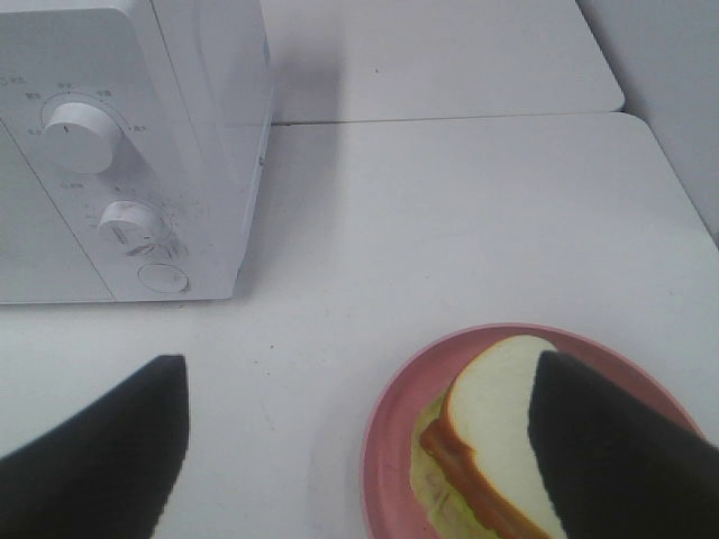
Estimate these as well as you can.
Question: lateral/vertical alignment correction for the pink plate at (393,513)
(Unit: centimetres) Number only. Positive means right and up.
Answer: (+2.3, -19.6)

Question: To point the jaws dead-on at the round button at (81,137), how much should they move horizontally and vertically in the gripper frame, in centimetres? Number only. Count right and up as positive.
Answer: (-14.3, +2.0)

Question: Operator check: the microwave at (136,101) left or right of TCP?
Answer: left

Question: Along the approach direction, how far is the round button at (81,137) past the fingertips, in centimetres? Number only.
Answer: 20.1

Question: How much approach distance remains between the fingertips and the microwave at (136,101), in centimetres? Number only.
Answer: 21.1

